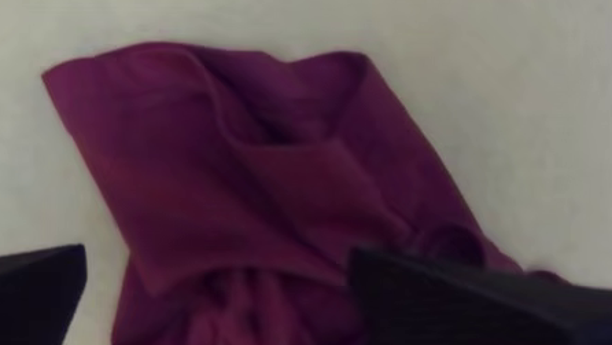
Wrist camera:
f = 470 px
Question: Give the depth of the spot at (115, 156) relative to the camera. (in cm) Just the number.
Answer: 14.0

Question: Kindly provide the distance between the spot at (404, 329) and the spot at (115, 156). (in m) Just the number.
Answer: 0.101

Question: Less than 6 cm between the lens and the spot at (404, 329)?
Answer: no

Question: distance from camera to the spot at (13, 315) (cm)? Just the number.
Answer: 6.9

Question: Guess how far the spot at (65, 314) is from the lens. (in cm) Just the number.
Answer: 9.3

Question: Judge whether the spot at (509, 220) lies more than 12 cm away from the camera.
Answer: yes

